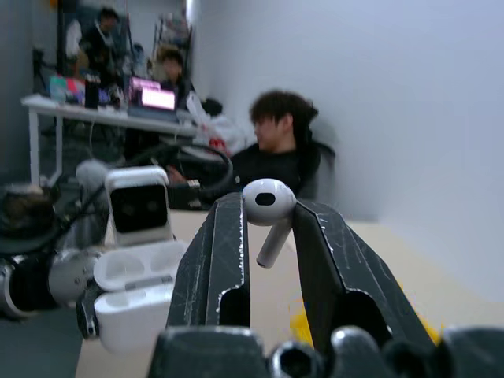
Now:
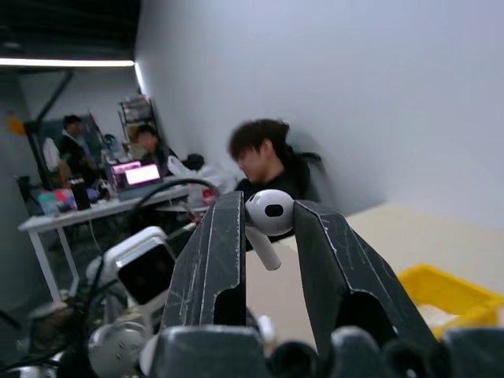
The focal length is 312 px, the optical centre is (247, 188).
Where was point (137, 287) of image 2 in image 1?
moved
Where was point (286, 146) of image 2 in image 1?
[307, 130]
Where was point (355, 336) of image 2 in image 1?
on the gripper
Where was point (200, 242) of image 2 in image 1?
on the gripper
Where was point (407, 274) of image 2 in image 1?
hidden
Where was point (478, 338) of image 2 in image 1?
on the gripper
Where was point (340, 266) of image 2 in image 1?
on the gripper
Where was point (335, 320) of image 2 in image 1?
on the gripper
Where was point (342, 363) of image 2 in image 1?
on the gripper
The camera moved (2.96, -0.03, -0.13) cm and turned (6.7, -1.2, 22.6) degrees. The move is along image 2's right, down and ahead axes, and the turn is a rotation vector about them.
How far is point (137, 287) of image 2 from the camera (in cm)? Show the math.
In image 1: it moved, so can't triangulate
Depth ≈ 24.0 cm
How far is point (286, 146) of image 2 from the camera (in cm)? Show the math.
In image 1: (307, 130)
Lens distortion: small
Without the rotation = (307, 130) rotated by (-6.7, 1.2, -22.6) degrees = (293, 147)
Shift in x = 293 - 286 = 7 px, too small to triangulate
Depth ≈ 126.2 cm
